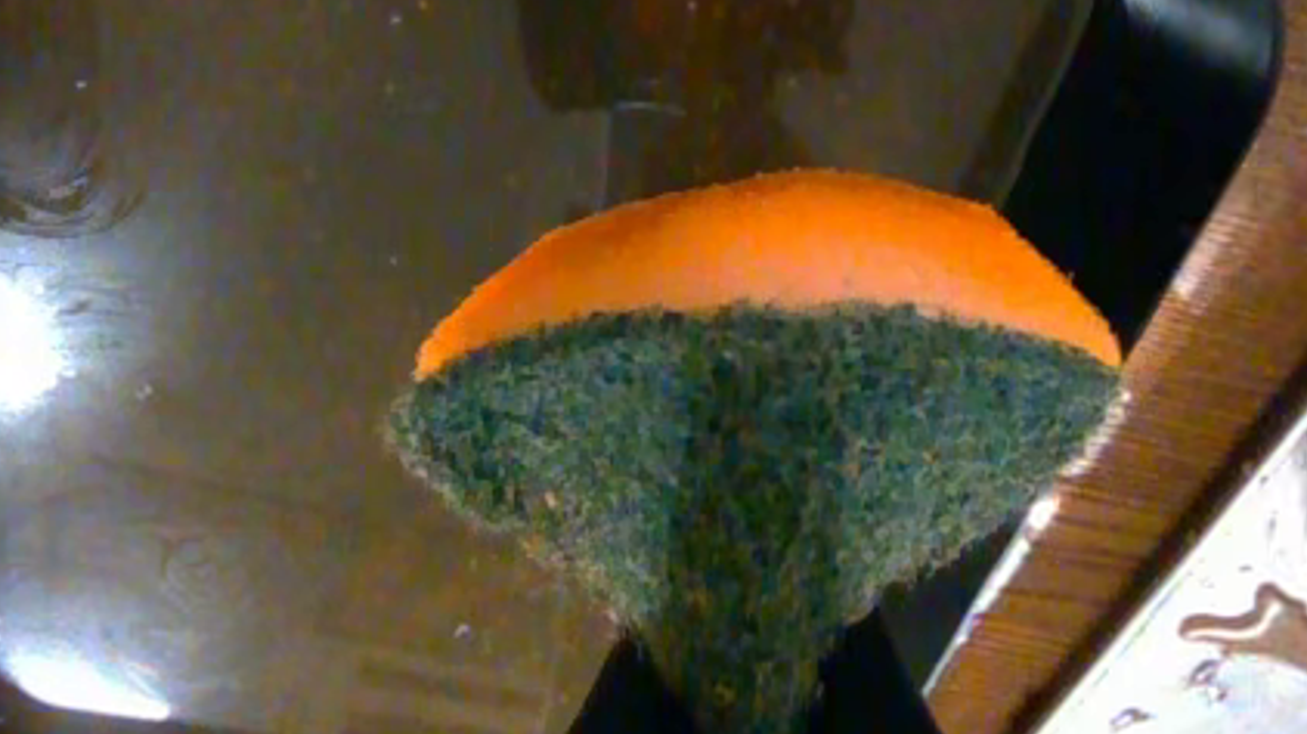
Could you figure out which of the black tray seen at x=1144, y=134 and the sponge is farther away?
The black tray
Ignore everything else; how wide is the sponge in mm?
42 millimeters
